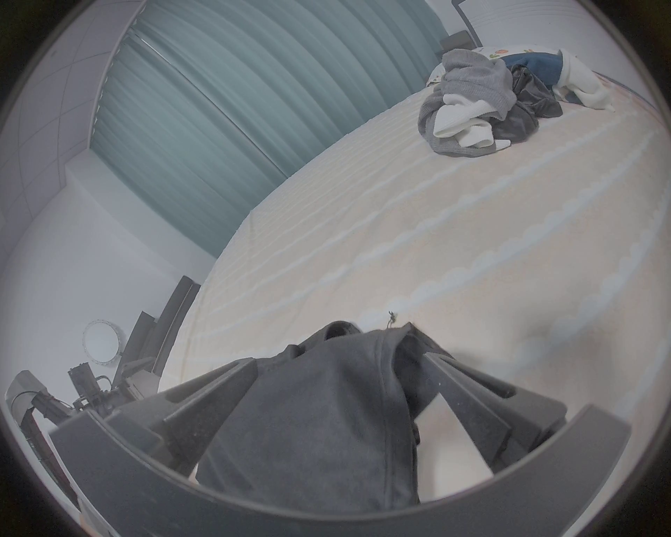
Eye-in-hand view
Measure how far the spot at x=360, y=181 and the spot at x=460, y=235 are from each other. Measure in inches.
10.8 in
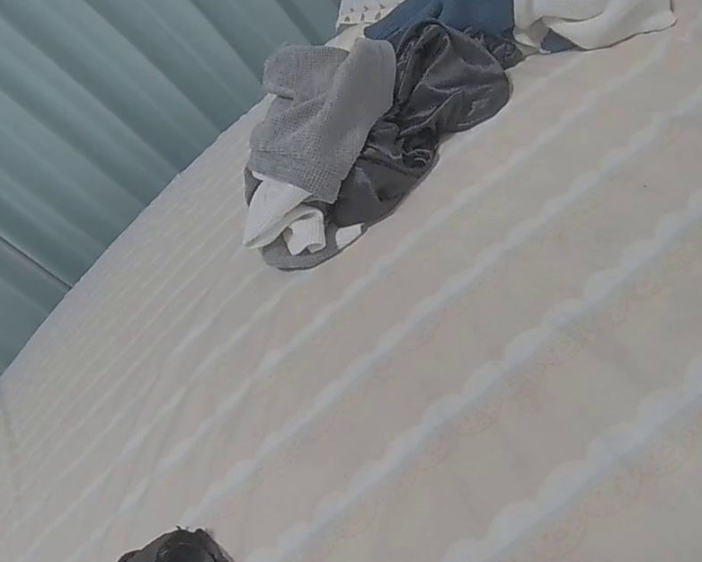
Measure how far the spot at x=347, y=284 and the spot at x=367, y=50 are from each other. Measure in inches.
9.1 in
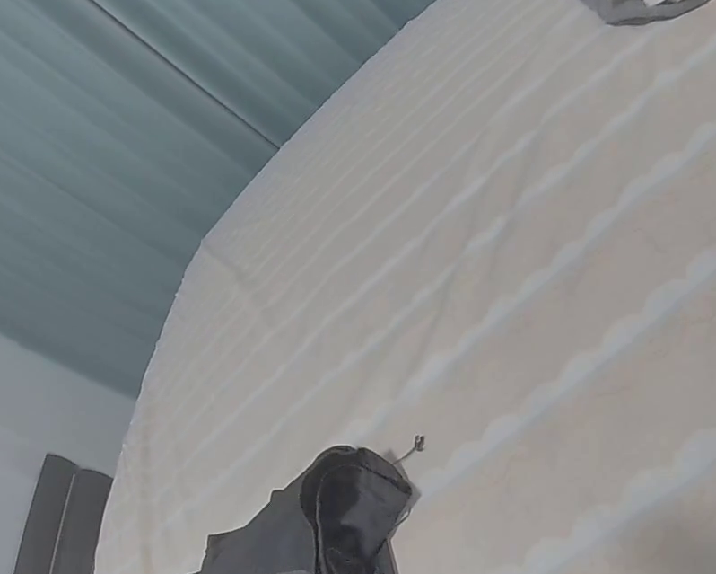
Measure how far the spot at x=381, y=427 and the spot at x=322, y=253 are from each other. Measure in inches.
12.5 in
